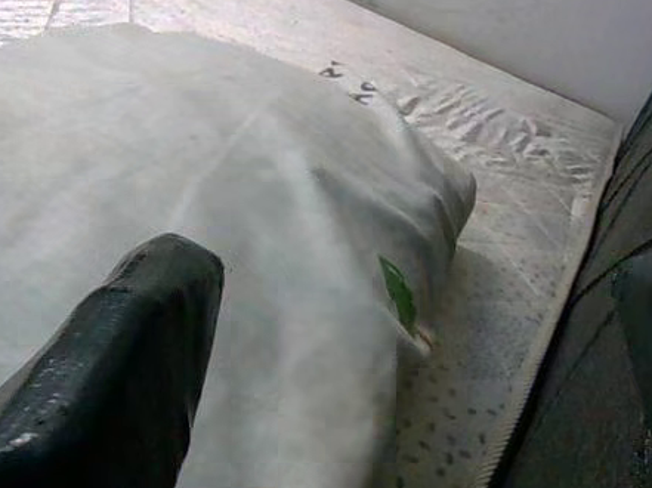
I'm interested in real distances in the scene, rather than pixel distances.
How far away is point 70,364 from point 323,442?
0.135 meters

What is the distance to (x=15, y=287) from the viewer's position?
186 mm

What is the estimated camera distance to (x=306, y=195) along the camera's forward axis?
29.1 centimetres

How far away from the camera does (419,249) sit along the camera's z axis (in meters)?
0.348

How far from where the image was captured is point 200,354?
9.2cm

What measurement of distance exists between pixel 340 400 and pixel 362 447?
0.059ft

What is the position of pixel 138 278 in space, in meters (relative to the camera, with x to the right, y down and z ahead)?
(-0.025, 0.005, 0.081)

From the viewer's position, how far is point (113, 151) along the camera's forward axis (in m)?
0.261

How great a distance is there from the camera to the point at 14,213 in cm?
21.0

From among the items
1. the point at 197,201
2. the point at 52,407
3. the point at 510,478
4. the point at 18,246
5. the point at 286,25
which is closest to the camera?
the point at 52,407

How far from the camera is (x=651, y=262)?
92mm

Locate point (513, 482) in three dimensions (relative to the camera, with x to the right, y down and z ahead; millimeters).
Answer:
(111, 140, 342)

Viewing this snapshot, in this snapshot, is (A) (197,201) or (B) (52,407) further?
(A) (197,201)

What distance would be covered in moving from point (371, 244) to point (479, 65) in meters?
1.068

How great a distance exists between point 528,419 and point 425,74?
80.1 cm

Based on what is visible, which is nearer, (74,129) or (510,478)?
(74,129)

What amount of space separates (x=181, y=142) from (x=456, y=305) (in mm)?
319

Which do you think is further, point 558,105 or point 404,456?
point 558,105

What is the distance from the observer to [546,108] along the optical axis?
3.705 ft

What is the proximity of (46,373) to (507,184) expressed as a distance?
0.778 metres

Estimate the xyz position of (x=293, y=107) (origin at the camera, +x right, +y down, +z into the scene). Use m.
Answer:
(-0.018, -0.082, 0.361)

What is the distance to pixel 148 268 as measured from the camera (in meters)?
0.086

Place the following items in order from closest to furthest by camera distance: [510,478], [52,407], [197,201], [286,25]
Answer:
1. [52,407]
2. [197,201]
3. [510,478]
4. [286,25]
